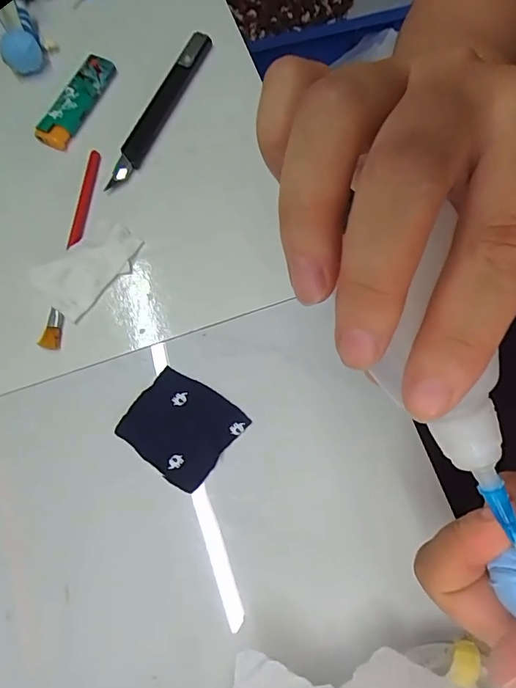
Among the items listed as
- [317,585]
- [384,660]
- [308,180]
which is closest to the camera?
[308,180]

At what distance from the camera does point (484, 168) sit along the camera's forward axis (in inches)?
3.82

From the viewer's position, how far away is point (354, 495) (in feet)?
0.855

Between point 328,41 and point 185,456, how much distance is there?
726mm

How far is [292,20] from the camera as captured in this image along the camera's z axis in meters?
0.864

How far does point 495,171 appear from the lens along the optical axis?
0.317 ft

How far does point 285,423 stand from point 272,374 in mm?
32

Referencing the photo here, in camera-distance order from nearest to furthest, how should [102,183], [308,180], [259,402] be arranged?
[308,180]
[259,402]
[102,183]

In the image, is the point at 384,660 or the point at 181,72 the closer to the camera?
the point at 384,660

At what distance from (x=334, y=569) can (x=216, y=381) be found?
125 mm

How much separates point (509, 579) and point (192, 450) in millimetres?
181

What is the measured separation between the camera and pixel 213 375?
285 millimetres

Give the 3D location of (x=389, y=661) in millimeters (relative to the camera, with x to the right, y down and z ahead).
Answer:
(58, 140, 201)

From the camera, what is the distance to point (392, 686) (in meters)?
0.196

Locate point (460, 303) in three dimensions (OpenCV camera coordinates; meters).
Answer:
(0.043, -0.009, 0.097)

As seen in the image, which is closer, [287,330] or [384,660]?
[384,660]

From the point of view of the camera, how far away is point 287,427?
10.77 inches

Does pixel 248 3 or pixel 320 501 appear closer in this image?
pixel 320 501

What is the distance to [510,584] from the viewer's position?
126mm

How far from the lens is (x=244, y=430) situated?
274mm

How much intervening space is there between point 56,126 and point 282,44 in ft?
1.769

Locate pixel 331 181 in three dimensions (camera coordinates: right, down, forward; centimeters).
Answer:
(1.5, -3.4, 9.6)

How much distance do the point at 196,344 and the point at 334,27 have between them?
678 mm
